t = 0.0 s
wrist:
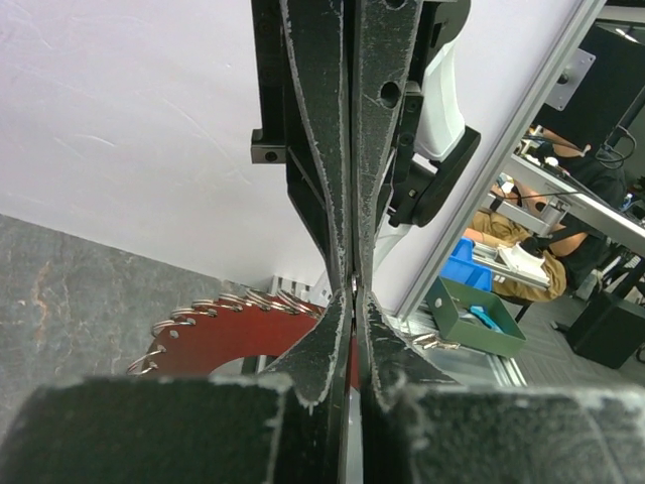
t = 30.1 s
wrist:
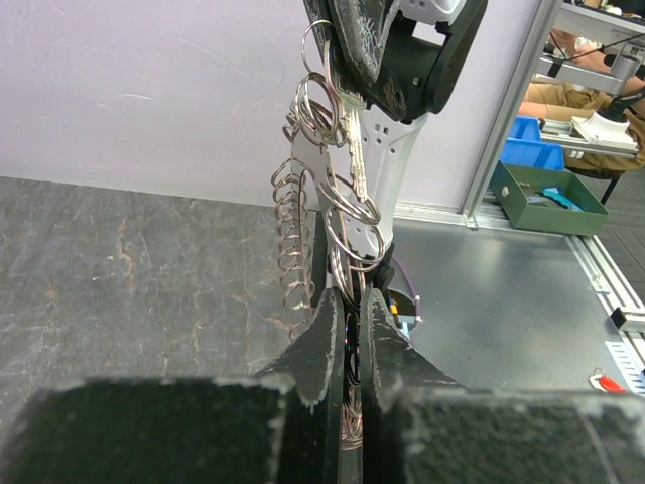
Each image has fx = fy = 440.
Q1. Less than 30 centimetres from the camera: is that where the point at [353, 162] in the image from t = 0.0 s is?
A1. yes

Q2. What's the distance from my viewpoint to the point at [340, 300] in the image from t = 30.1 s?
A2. approximately 13.1 centimetres

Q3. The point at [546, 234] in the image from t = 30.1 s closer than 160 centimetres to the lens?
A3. yes

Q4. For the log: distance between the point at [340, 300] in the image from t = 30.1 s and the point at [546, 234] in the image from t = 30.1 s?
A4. approximately 90.5 centimetres

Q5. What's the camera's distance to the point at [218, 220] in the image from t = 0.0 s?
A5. approximately 84.8 centimetres

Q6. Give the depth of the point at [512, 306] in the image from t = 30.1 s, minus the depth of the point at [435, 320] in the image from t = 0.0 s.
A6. -26.7 centimetres

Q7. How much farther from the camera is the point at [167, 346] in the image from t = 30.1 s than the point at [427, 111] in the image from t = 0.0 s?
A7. 20.9 centimetres

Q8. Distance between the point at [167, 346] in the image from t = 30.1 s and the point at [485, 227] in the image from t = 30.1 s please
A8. approximately 64.2 centimetres

